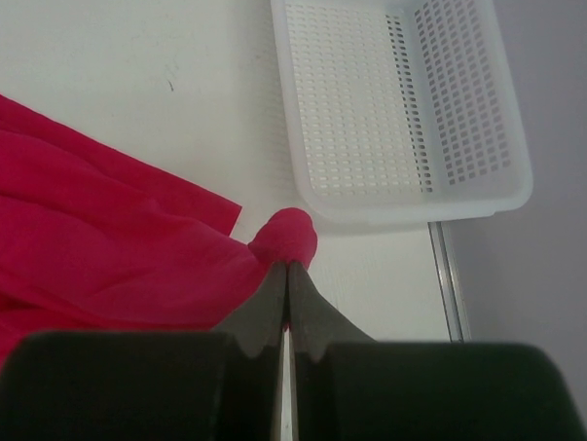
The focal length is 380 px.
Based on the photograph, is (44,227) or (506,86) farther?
(506,86)

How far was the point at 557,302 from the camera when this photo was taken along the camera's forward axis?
1.259ft

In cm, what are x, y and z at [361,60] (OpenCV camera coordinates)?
(8.8, -20.5, 49.2)

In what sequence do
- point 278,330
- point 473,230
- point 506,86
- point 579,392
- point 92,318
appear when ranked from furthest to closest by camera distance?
point 473,230, point 506,86, point 579,392, point 92,318, point 278,330

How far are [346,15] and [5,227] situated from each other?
459 mm

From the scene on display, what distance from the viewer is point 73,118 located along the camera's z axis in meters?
0.38

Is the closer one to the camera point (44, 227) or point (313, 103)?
point (44, 227)

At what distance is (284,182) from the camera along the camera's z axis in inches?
16.74

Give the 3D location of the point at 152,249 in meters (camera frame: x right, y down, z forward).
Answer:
(-0.132, 0.027, 0.353)

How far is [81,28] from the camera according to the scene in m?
0.40

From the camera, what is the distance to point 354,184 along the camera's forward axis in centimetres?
45.0

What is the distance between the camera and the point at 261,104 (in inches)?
17.28

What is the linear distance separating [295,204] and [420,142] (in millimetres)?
192

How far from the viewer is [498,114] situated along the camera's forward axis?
42.0cm

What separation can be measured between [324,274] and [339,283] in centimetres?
2.0

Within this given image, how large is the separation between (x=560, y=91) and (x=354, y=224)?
238mm

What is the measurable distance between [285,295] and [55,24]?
0.44m

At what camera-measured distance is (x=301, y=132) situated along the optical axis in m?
0.34

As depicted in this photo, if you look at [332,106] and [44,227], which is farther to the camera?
[332,106]

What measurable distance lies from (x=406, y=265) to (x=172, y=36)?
37.5 centimetres

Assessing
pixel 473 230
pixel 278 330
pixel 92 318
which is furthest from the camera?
pixel 473 230

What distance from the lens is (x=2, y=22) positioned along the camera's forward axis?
1.252 feet

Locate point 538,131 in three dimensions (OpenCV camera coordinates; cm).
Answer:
(25.2, -9.1, 39.2)
